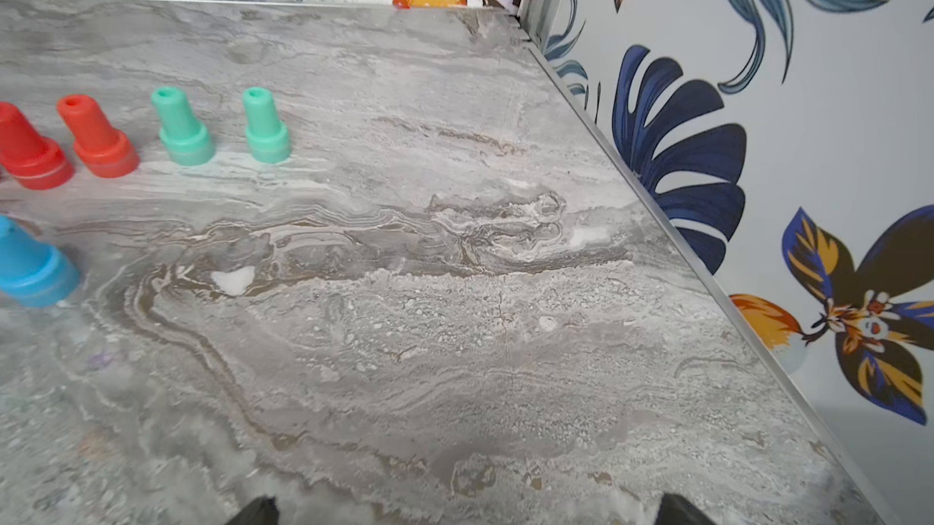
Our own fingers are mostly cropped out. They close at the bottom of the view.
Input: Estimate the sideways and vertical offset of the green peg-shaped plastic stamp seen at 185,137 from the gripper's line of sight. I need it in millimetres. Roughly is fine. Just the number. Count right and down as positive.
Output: -178, -64
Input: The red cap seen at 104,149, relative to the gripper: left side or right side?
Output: left
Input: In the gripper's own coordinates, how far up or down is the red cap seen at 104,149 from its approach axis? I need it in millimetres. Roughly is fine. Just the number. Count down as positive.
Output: -60
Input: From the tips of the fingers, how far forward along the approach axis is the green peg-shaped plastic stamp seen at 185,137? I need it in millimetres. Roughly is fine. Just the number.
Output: 192
